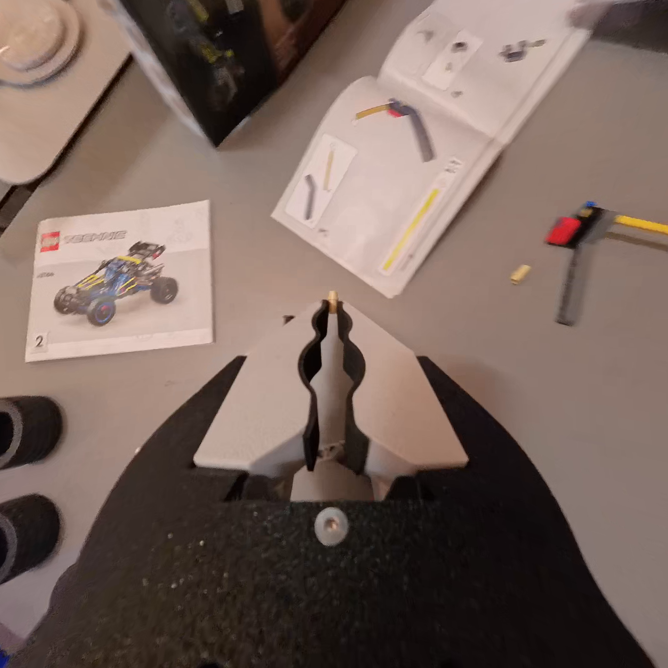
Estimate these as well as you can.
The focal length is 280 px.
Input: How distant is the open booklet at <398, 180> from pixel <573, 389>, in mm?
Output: Somewhere around 160 millimeters.
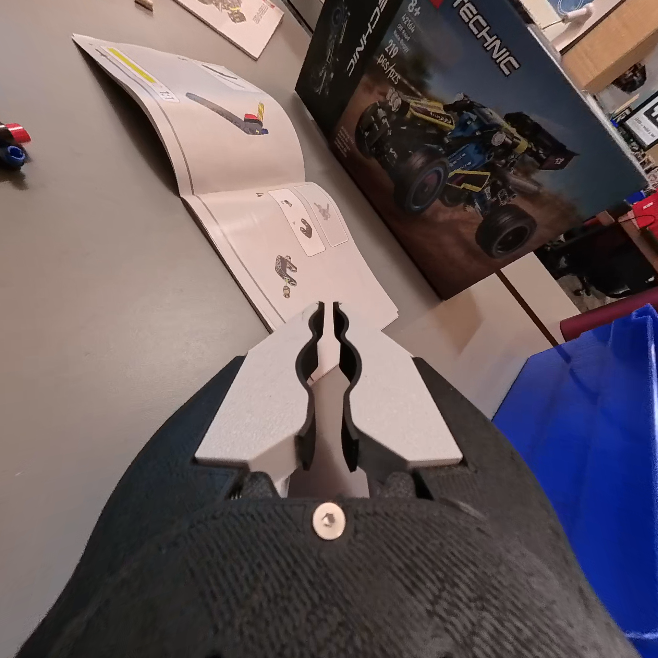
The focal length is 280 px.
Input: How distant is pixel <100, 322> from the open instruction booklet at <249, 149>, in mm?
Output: Somewhere around 143 millimeters.
